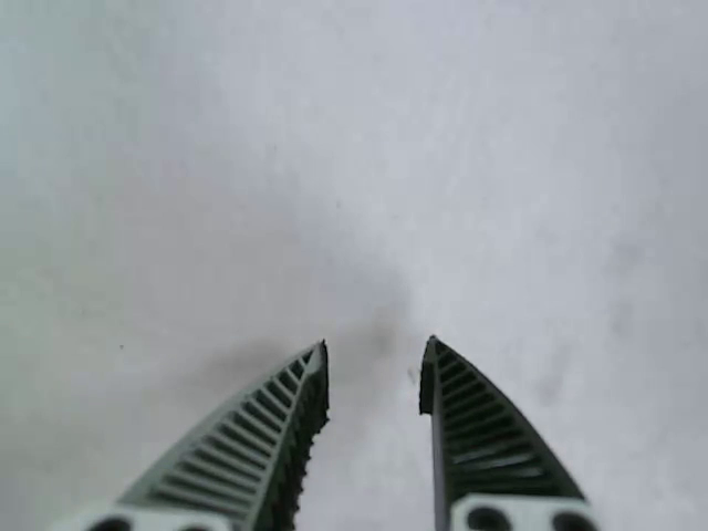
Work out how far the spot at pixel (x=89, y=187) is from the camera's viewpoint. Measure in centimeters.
approximately 14 cm
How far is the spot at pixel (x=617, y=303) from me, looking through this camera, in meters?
approximately 0.14 m
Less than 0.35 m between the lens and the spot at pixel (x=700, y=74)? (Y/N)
Y
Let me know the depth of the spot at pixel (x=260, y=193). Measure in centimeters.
approximately 14 cm
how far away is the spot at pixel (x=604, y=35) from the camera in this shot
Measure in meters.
approximately 0.14 m
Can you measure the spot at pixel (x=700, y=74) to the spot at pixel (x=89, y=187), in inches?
approximately 7 in
